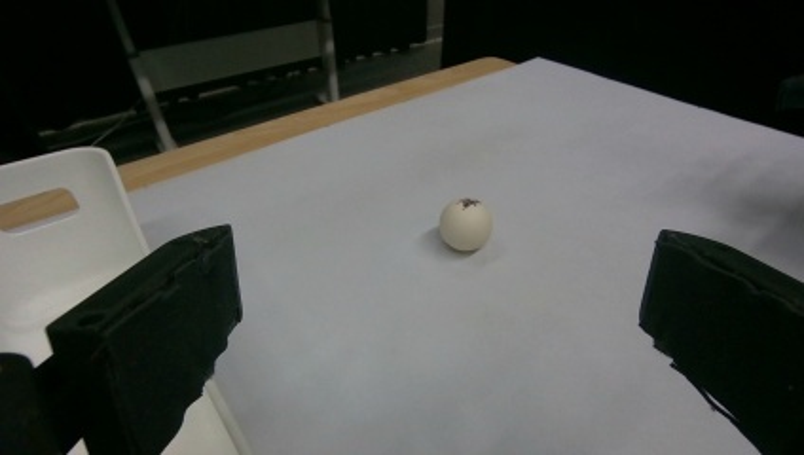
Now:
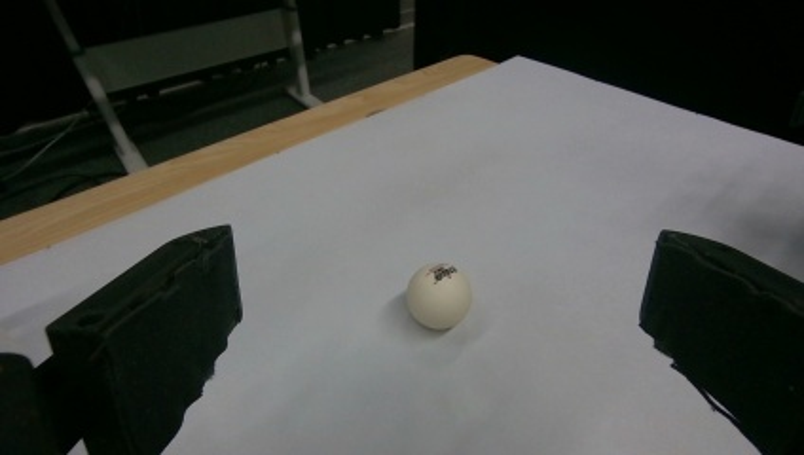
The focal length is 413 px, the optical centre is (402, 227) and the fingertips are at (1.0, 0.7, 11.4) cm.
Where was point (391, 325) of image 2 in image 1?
[424, 249]
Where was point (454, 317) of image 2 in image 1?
[478, 239]
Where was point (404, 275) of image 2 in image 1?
[434, 215]
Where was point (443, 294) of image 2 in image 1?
[470, 218]
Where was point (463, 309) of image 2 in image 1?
[485, 235]
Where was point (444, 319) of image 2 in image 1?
[471, 240]
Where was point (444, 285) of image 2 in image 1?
[471, 211]
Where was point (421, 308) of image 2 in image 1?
[452, 230]
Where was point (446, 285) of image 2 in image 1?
[472, 211]
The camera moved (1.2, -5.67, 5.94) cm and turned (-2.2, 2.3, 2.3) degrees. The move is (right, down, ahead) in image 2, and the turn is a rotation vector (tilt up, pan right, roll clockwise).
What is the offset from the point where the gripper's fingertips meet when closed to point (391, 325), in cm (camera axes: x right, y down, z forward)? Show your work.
Match in image 1: (424, 249)
Lens distortion: small
Corrected for the turn = (424, 249) rotated by (2.2, -2.3, -2.3) degrees = (408, 233)
Disparity in y = 233 - 325 = -92 px
Pixels from centre = 233 - 227 = 6 px
Depth = (focal length * move down - pixels from centre * move ahead) / disparity = (413 * (-5.67) - 6 * 5.94) / (-92) = (-2341.71 - 35.64) / (-92) = -2377.35 / (-92) = 25.8 cm
Right of the camera = (x - centre x) * depth / focal length = (391 - 402) * 25.8 / 413 = -0.7 cm
Down from the camera = (y - centre y) * depth / focal length = (325 - 227) * 25.8 / 413 = 6.1 cm
Offset = (right, down, depth) - fingertips = (-0.7, 6.1, 25.8) - (1.0, 0.7, 11.4) = (-1.7, 5.4, 14.4) cm
Between the fingers? no
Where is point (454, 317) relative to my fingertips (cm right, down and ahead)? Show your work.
Match in image 1: (478, 239)
Lens distortion: small
Corrected for the turn = (478, 239) rotated by (2.2, -2.3, -2.3) degrees = (461, 220)
Disparity in y = 220 - 317 = -97 px
Pixels from centre = 220 - 227 = -7 px
Depth = (focal length * move down - pixels from centre * move ahead) / disparity = (413 * (-5.67) - (-7) * 5.94) / (-97) = (-2341.71 - (-41.58)) / (-97) = -2300.13 / (-97) = 23.7 cm
Right of the camera = (x - centre x) * depth / focal length = (454 - 402) * 23.7 / 413 = 3.0 cm
Down from the camera = (y - centre y) * depth / focal length = (317 - 227) * 23.7 / 413 = 5.2 cm
Offset = (right, down, depth) - fingertips = (3.0, 5.2, 23.7) - (1.0, 0.7, 11.4) = (2.0, 4.5, 12.3) cm
Between the fingers? no
